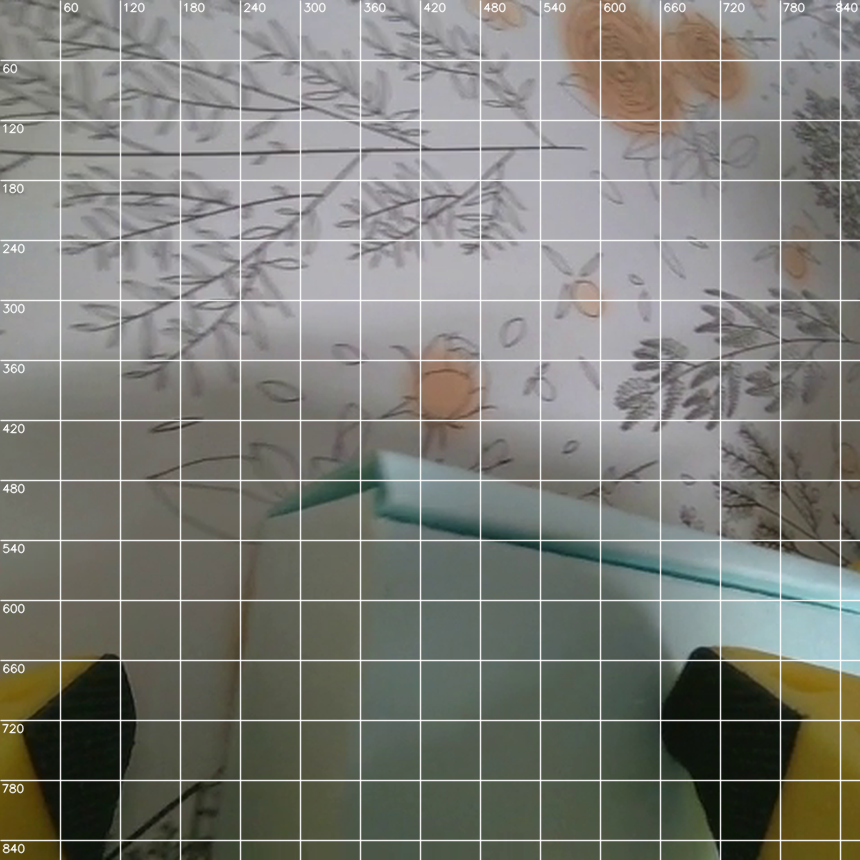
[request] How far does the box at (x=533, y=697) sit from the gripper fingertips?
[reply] approximately 1.7 centimeters
